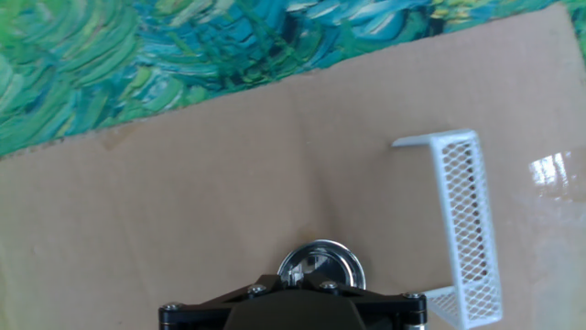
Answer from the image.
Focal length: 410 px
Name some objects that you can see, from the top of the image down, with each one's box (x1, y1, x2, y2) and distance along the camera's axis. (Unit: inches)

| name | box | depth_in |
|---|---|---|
| white metal mesh rack | [393, 129, 503, 330] | 9.7 |
| round metal bowl | [277, 239, 366, 290] | 10.7 |

